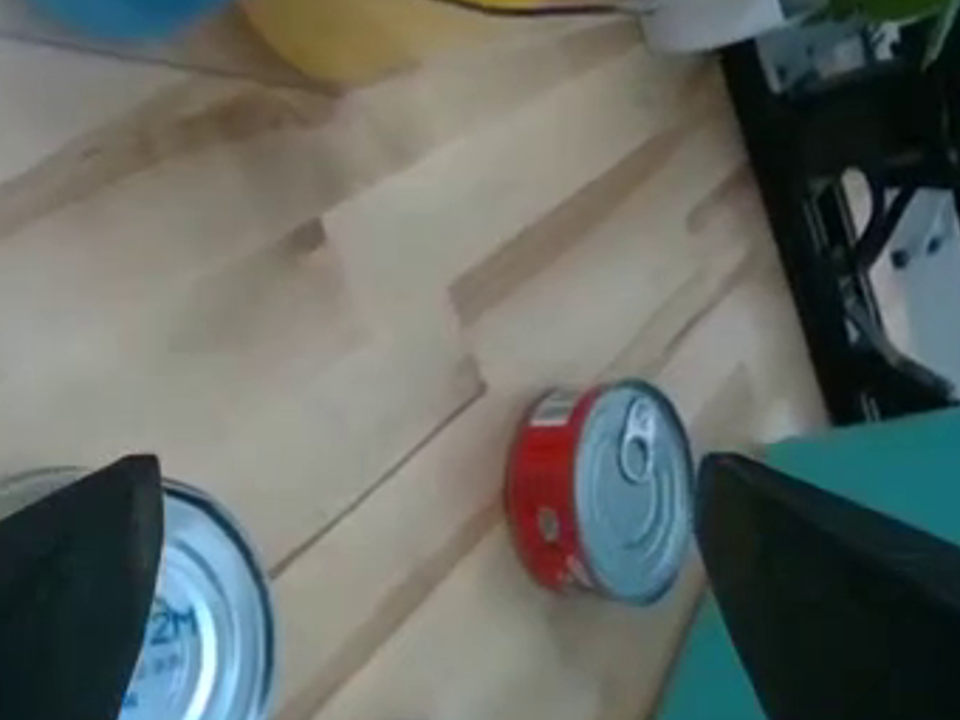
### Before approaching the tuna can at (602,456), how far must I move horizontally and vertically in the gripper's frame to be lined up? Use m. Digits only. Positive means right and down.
[0.080, 0.104]

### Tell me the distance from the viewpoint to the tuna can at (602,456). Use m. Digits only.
0.337

